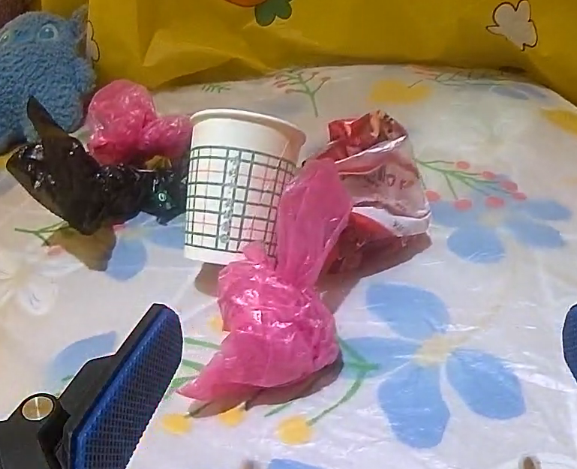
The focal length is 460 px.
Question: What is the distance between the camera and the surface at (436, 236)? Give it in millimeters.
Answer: 275 millimeters

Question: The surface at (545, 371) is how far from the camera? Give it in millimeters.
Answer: 182 millimeters

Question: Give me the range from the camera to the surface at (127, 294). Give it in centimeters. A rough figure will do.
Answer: 26 centimeters

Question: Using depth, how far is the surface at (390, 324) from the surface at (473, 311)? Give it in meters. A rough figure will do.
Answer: 0.04 meters

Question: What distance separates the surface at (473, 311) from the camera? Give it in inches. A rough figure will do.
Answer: 9 inches

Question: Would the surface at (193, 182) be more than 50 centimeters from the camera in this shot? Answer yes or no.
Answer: No

